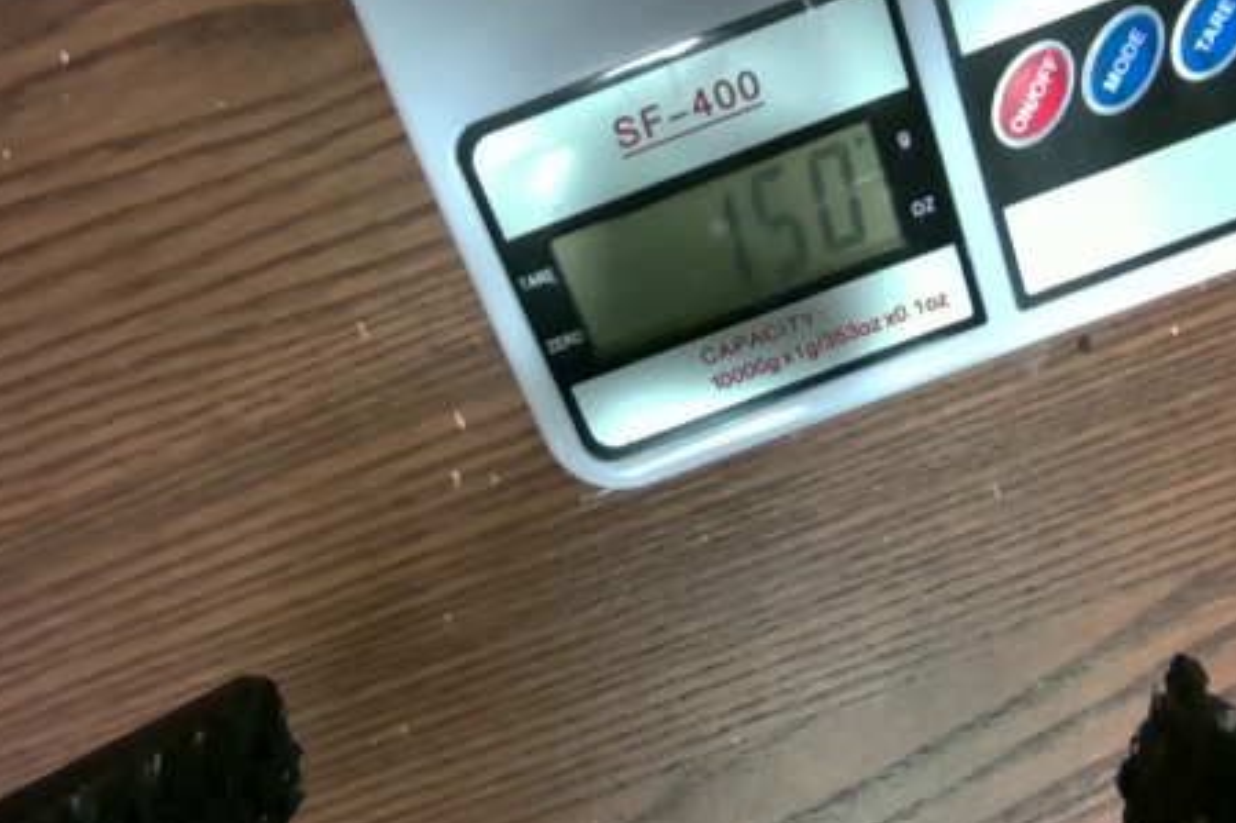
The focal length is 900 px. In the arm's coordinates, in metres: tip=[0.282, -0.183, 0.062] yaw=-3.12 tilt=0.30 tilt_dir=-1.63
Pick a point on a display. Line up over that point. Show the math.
Display: pixel (708, 251)
Going straight down, the gripper lands at: (720, 540)
Offset right in the image ≈ -0.002 m
Offset up in the image ≈ 0.051 m
Image right, in the arm's axes = (cos(yaw), sin(yaw)) = (cos(-3.12), sin(-3.12)) = (-1.000, -0.022)
Image up, in the arm's axes = (-sin(yaw), cos(yaw)) = (0.022, -1.000)
Move = offset right · image right + offset up · image up = -0.002 · (-1.000, -0.022) + 0.051 · (0.022, -1.000) = (0.003, -0.051) m
Goal = tip + move = (0.282, -0.183) + (0.003, -0.051) = (0.285, -0.234) m
Length of the move = √(0.003² + (-0.051)²) = 0.051 m
Lined up already (within 0.02 m)? 0.051 ≥ 0.02, so no
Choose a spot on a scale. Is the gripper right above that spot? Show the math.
Scale: pixel (829, 150)
Going straight down, the gripper lands at: (720, 540)
Offset right in the image ≈ 0.016 m
Offset up in the image ≈ 0.067 m
Image right, in the arm's axes = (cos(yaw), sin(yaw)) = (cos(-3.12), sin(-3.12)) = (-1.000, -0.022)
Image up, in the arm's axes = (-sin(yaw), cos(yaw)) = (0.022, -1.000)
Move = offset right · image right + offset up · image up = 0.016 · (-1.000, -0.022) + 0.067 · (0.022, -1.000) = (-0.015, -0.067) m
Goal = tip + move = (0.282, -0.183) + (-0.015, -0.067) = (0.267, -0.250) m
Length of the move = √((-0.015)² + (-0.067)²) = 0.069 m
Lined up (within 0.02 m)? 0.069 ≥ 0.02, so no
